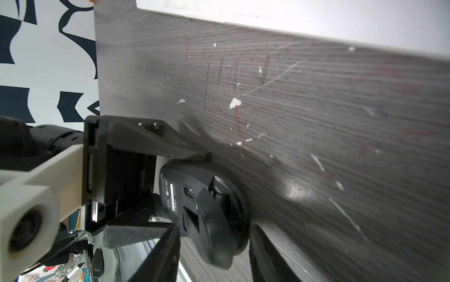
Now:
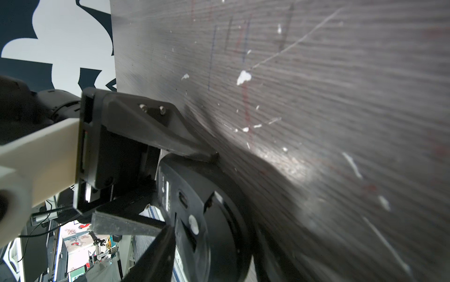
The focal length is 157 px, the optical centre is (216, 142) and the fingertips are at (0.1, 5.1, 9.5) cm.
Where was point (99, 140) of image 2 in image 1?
[105, 159]
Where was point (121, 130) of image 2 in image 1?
[125, 146]
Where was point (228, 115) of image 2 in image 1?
[223, 132]
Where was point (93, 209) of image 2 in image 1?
[103, 225]
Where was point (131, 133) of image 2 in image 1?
[135, 147]
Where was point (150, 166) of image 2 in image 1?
[148, 181]
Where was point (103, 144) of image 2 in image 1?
[109, 162]
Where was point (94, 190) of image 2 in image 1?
[101, 209]
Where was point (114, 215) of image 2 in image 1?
[125, 225]
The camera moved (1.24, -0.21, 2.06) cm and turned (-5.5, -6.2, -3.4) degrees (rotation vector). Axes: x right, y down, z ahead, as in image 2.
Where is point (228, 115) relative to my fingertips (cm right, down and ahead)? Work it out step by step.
Match in image 1: (223, 132)
Lens distortion: small
With the camera's turn undone = (223, 132) rotated by (5.5, 6.2, 3.4) degrees = (241, 117)
Shift in x = 241 - 228 = 13 px
Pixels from centre = 241 - 216 = 25 px
Depth = (focal length · move right - pixels from centre · move ahead) / shift = (157 · 1.24 - 25 · 2.06) / 13 = (194.68 - 51.5) / 13 = 143.18 / 13 = 11.0 cm
Right of the camera = (x - centre x) · depth / focal length = (228 - 216) · 11.0 / 157 = 0.8 cm
Down from the camera = (y - centre y) · depth / focal length = (115 - 142) · 11.0 / 157 = -1.9 cm
Offset = (right, down, depth) - fingertips = (0.8, -1.9, 11.0) - (0.1, 5.1, 9.5) = (0.7, -7.0, 1.5) cm
Is that point where the fingertips would close? no
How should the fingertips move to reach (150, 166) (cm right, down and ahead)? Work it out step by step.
Match in image 1: (148, 181)
Lens distortion: small
With the camera's turn undone = (148, 181) rotated by (5.5, 6.2, 3.4) degrees = (167, 161)
Shift in x = 167 - 150 = 17 px
Pixels from centre = 167 - 216 = -49 px
Depth = (focal length · move right - pixels from centre · move ahead) / shift = (157 · 1.24 - (-49) · 2.06) / 17 = (194.68 - (-100.94)) / 17 = 295.62 / 17 = 17.4 cm
Right of the camera ≈ -7.3 cm
Down from the camera ≈ 2.5 cm
Offset = (right, down, depth) - fingertips = (-7.3, 2.5, 17.4) - (0.1, 5.1, 9.5) = (-7.4, -2.6, 7.9) cm
Is that point where the fingertips would close? no
